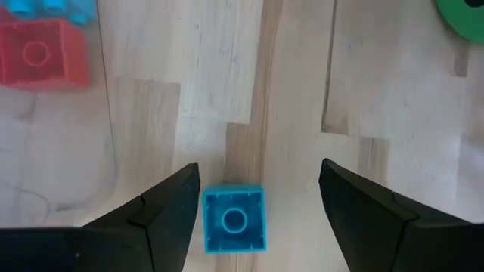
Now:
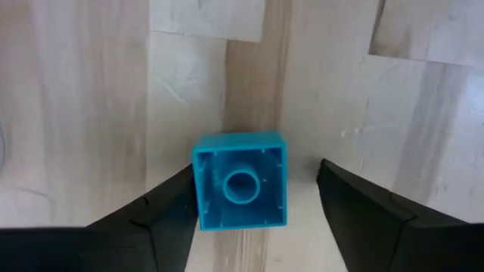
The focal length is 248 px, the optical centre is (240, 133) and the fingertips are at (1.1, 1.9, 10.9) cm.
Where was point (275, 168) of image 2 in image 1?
[257, 207]
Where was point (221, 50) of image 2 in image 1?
[224, 129]
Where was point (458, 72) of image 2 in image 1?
[383, 144]
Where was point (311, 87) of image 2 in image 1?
[284, 153]
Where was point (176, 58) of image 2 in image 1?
[193, 134]
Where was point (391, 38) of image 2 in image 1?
[335, 120]
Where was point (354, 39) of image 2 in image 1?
[310, 122]
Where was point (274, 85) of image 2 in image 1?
[258, 152]
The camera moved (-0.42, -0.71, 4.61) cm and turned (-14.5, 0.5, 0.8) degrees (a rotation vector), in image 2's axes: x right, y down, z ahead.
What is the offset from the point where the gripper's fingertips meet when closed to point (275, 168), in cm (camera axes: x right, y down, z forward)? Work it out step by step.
Match in image 1: (257, 207)
Lens distortion: small
With the camera's turn undone = (257, 207) rotated by (14.5, -0.5, -0.8) degrees = (255, 142)
Parallax in y = 142 - 168 = -26 px
Pixels from centre = 142 - 133 = 9 px
Depth = (focal length * move down - pixels from centre * move ahead) / parallax = (248 * (-0.71) - 9 * 4.61) / (-26) = (-176.08 - 41.49) / (-26) = -217.57 / (-26) = 8.4 cm
Right of the camera = (x - centre x) * depth / focal length = (275 - 240) * 8.4 / 248 = 1.2 cm
Down from the camera = (y - centre y) * depth / focal length = (168 - 133) * 8.4 / 248 = 1.2 cm
From the fingertips = (right, down, depth) - fingertips = (1.2, 1.2, 8.4) - (1.1, 1.9, 10.9) = (0.1, -0.7, -2.5) cm
Between the fingers? maybe
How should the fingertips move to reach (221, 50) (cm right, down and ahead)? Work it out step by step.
Match in image 1: (224, 129)
Lens distortion: small
With the camera's turn undone = (224, 129) rotated by (14.5, -0.5, -0.8) degrees = (221, 65)
Parallax in y = 65 - 50 = 15 px
Pixels from centre = 65 - 133 = -68 px
Depth = (focal length * move down - pixels from centre * move ahead) / parallax = (248 * (-0.71) - (-68) * 4.61) / 15 = (-176.08 - (-313.48)) / 15 = 137.4 / 15 = 9.2 cm
Right of the camera = (x - centre x) * depth / focal length = (221 - 240) * 9.2 / 248 = -0.7 cm
Down from the camera = (y - centre y) * depth / focal length = (50 - 133) * 9.2 / 248 = -3.1 cm
From the fingertips = (right, down, depth) - fingertips = (-0.7, -3.1, 9.2) - (1.1, 1.9, 10.9) = (-1.8, -5.0, -1.7) cm
Between the fingers? no
